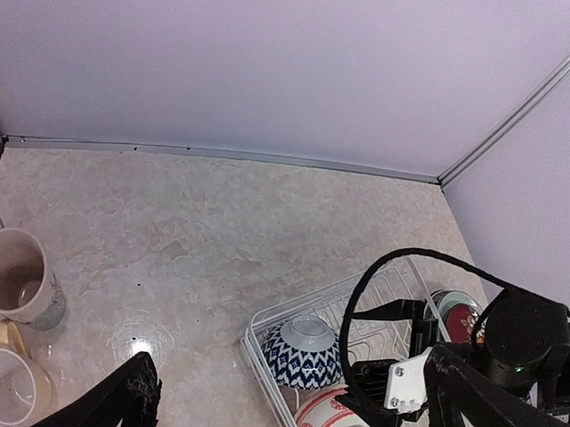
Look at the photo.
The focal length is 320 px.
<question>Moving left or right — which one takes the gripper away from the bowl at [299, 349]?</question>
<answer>left</answer>
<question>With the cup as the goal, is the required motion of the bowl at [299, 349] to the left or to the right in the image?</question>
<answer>left</answer>
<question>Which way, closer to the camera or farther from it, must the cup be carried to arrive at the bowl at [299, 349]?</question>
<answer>farther</answer>
